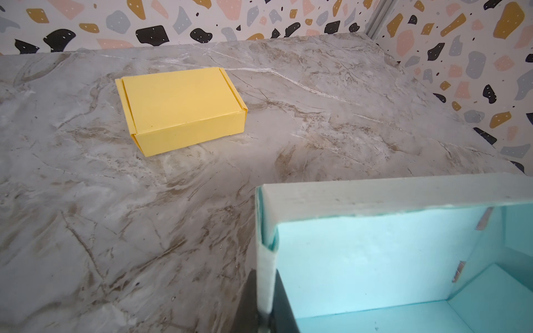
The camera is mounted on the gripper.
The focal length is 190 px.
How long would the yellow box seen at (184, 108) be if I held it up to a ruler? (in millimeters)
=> 153 millimeters
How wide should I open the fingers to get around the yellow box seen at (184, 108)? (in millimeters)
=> 109 millimeters
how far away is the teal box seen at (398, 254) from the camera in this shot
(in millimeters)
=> 133 millimeters
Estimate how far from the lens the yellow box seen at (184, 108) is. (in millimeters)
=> 255 millimeters
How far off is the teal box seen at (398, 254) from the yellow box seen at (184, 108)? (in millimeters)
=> 275 millimeters
